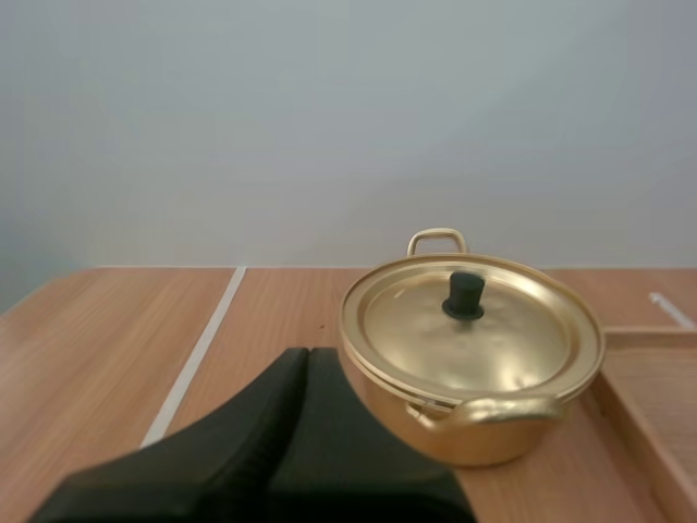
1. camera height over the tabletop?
The camera is at 23.7 centimetres.
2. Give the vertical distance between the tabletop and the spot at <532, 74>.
It's 21.0 centimetres up.
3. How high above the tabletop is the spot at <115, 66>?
It's 22.2 centimetres up.
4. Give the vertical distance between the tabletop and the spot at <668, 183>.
It's 10.2 centimetres up.
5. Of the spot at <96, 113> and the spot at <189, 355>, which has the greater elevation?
The spot at <96, 113> is higher.
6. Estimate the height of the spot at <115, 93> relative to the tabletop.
It's 19.7 centimetres up.
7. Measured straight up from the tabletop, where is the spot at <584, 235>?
Its height is 4.1 centimetres.
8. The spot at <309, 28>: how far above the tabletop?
It's 25.1 centimetres up.
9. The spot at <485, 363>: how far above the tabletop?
It's 7.2 centimetres up.
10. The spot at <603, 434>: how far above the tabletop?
It's 0.0 centimetres up.
